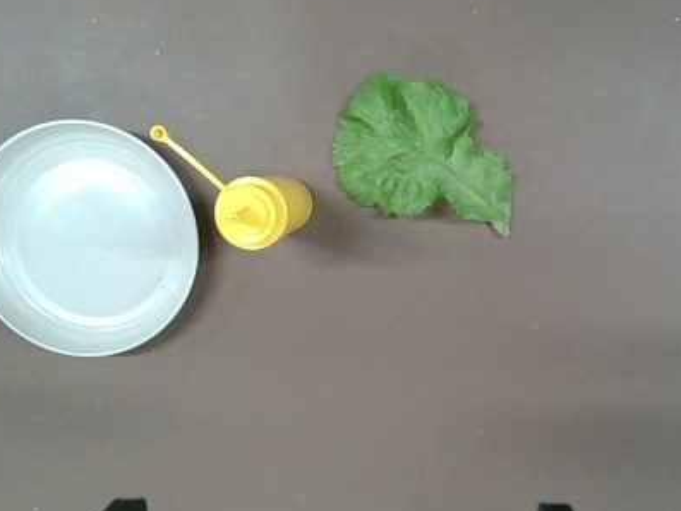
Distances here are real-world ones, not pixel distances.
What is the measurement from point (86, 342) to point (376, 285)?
10.02 inches

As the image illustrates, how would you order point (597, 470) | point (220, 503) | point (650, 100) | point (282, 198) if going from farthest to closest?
1. point (220, 503)
2. point (597, 470)
3. point (650, 100)
4. point (282, 198)

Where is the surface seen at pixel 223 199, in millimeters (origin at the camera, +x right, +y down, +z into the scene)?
(-73, -35, 431)

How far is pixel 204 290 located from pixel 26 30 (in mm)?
264

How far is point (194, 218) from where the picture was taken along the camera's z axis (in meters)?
0.558

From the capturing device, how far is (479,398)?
578mm

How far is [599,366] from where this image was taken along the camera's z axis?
0.565 meters

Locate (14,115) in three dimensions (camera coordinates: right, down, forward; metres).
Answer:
(-0.278, -0.119, 0.592)

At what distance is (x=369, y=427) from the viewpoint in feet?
1.938

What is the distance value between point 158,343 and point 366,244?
0.674 feet

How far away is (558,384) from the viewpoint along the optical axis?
0.570 metres

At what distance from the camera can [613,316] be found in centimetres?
55.9

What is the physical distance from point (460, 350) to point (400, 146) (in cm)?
18.4

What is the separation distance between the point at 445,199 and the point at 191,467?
33.3 centimetres

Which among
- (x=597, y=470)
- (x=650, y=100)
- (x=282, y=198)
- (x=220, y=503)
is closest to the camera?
(x=282, y=198)

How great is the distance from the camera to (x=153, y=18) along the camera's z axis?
1.874ft

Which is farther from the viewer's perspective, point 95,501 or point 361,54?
point 95,501

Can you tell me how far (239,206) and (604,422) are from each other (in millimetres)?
376

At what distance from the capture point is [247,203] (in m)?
0.426

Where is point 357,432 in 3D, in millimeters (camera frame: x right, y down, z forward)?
(16, 160, 592)

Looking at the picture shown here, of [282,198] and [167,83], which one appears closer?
[282,198]

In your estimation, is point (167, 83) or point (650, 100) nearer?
point (650, 100)

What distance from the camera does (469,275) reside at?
56.8 centimetres
